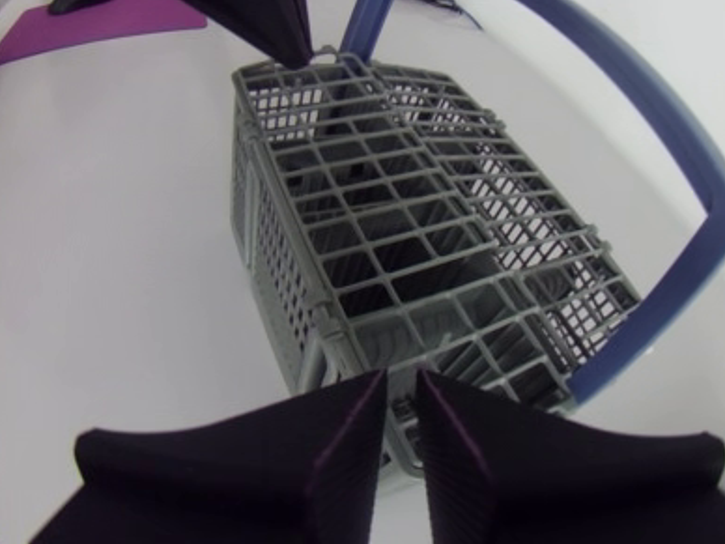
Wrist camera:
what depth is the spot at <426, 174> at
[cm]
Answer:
18.4 cm
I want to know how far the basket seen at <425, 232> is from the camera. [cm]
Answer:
16.4 cm
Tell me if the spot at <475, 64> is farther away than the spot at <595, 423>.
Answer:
yes
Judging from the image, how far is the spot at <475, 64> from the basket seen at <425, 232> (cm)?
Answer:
57.9 cm
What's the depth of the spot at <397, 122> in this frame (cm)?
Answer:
20.7 cm
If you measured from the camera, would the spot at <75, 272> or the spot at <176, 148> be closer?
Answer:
the spot at <75, 272>
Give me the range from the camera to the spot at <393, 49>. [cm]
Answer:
56.7 cm
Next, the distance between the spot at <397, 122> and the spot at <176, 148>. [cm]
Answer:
22.4 cm
